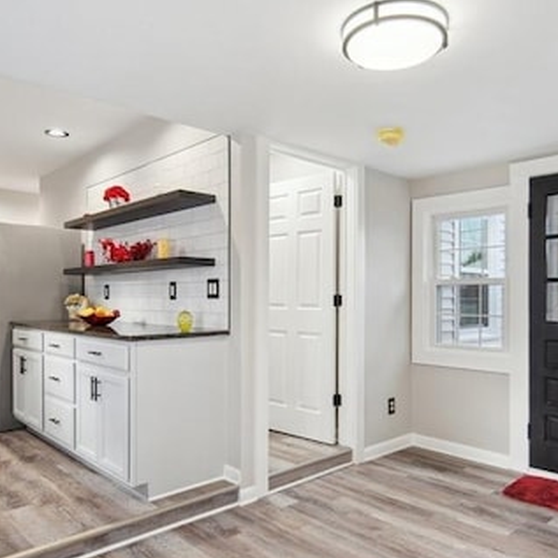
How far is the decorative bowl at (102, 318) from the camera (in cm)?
388.9
